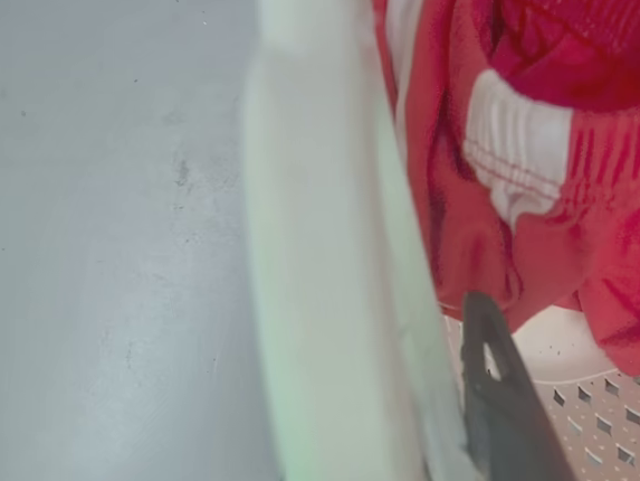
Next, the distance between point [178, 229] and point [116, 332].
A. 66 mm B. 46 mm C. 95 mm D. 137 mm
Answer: C.
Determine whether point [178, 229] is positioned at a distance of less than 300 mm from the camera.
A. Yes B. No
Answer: B.
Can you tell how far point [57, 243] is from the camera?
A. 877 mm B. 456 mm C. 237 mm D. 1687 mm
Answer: B.
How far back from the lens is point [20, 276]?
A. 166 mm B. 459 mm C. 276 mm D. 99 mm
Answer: B.
